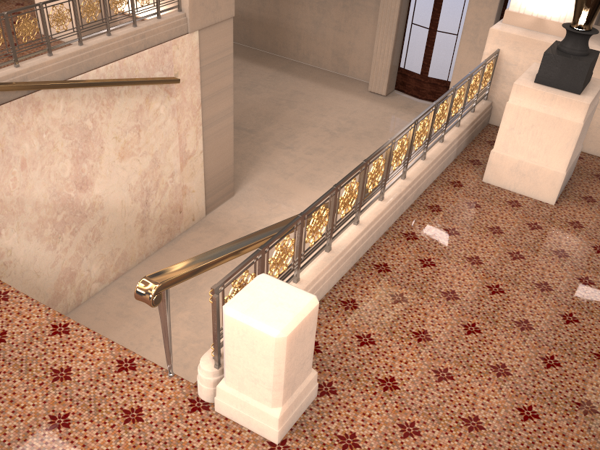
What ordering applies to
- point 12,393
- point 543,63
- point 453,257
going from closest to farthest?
point 12,393 < point 453,257 < point 543,63

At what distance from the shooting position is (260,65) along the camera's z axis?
16612 mm

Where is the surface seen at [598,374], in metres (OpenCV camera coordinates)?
(1.99, 0.99, 4.12)

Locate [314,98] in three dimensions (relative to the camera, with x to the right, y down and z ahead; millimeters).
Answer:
(338, -2850, 15169)

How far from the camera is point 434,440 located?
357 cm

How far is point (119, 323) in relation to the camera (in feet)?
27.9

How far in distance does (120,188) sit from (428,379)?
5.96 meters

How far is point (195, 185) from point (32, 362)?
21.5ft

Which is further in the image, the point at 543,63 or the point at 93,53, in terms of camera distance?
the point at 93,53

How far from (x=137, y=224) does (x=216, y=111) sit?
2169mm

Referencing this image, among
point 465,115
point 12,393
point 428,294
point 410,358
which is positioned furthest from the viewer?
point 465,115

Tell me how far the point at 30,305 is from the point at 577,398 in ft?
12.0

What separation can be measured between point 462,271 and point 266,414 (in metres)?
2.25

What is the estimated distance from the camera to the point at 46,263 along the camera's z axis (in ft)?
26.3

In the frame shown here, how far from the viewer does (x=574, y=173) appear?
21.3ft

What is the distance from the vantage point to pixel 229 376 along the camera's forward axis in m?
3.45

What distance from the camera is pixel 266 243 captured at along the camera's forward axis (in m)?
3.75

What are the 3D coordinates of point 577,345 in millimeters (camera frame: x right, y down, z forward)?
(1941, 833, 4341)

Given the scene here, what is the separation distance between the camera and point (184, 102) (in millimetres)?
9398

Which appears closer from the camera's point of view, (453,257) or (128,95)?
(453,257)

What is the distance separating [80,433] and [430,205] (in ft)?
11.8

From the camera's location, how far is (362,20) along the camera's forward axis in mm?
15638

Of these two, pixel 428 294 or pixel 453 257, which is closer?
pixel 428 294
